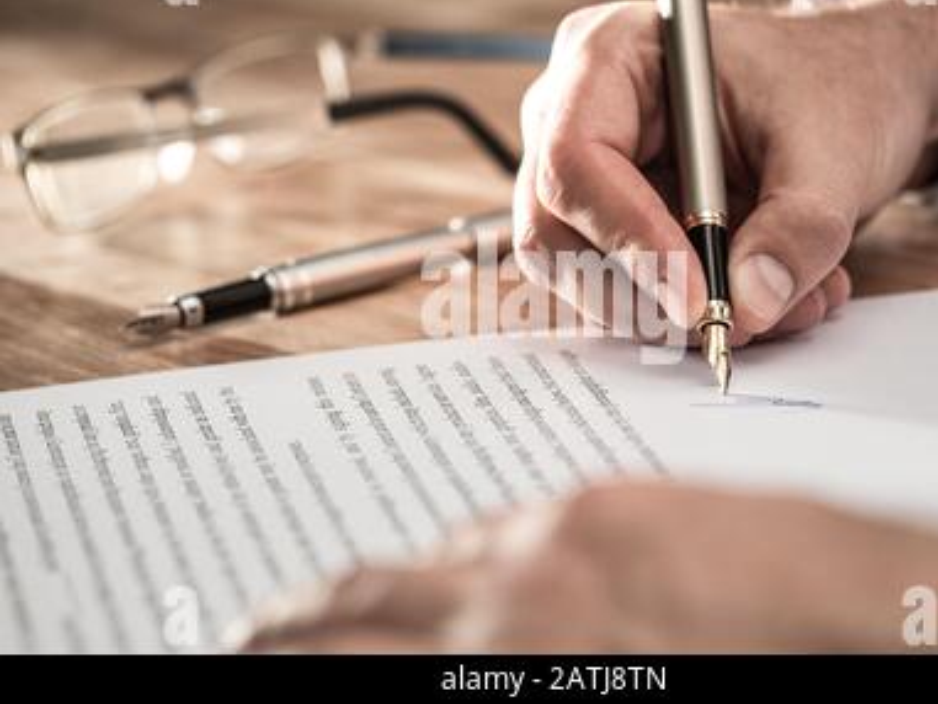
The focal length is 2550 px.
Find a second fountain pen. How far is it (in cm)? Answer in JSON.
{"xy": [323, 276], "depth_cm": 62.6}
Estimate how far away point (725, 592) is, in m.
0.443
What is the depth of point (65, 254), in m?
0.669
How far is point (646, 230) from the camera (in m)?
0.571
